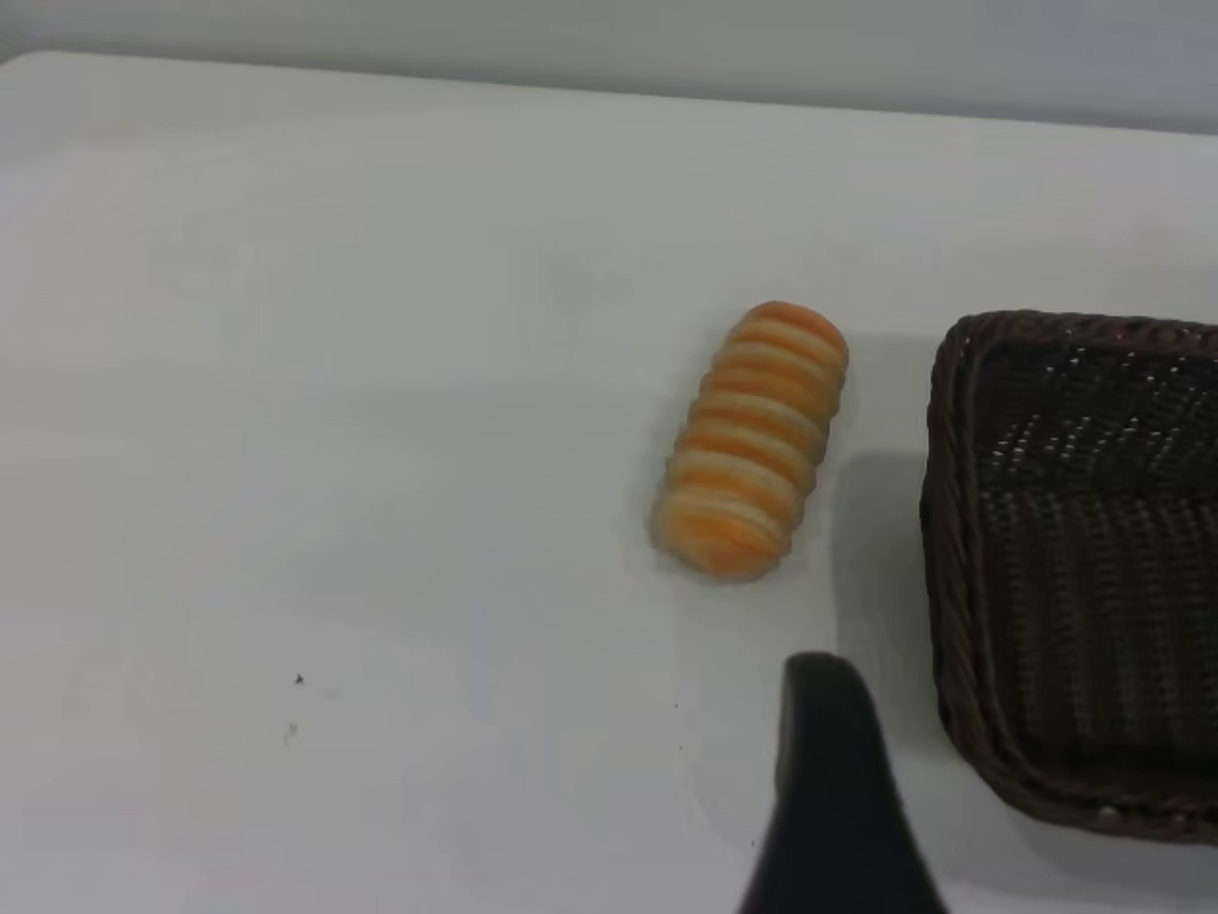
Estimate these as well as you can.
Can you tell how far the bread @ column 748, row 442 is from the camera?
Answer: 51.1 centimeters
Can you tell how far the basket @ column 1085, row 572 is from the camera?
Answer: 52.8 centimeters
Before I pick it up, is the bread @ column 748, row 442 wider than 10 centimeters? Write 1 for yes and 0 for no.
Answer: 0
